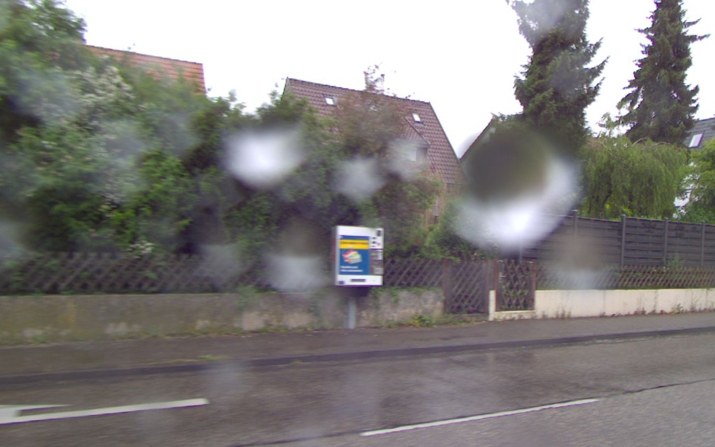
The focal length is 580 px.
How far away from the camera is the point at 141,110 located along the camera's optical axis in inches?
364

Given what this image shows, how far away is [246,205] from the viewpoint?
1061 centimetres

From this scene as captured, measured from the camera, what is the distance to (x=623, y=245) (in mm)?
15622

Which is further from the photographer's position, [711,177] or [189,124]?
[711,177]

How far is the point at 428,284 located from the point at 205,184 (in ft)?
15.5

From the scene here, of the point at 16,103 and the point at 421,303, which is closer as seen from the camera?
the point at 16,103

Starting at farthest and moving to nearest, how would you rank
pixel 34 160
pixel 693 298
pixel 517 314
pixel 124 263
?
pixel 693 298 > pixel 517 314 > pixel 124 263 > pixel 34 160

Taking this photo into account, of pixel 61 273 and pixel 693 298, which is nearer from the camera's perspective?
pixel 61 273

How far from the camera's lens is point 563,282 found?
1338cm

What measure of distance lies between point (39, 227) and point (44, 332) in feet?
4.97

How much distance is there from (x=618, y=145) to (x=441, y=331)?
1419 cm

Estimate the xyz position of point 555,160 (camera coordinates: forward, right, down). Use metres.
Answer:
(16.91, 5.83, -1.79)

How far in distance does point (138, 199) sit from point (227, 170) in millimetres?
1614

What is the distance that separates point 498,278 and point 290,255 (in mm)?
4754

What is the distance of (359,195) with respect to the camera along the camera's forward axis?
11009 millimetres

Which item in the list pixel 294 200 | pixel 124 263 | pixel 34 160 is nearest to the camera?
pixel 34 160

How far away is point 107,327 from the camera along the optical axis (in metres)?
8.92

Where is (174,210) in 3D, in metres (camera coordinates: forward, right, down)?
(9.79, -3.00, -0.20)

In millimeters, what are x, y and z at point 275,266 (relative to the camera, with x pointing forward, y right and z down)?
(10190, -1419, 723)

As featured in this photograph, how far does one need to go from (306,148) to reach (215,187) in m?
1.75

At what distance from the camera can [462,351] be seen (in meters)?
9.24

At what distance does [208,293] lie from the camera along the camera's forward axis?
9.64 metres

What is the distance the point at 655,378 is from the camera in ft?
23.6
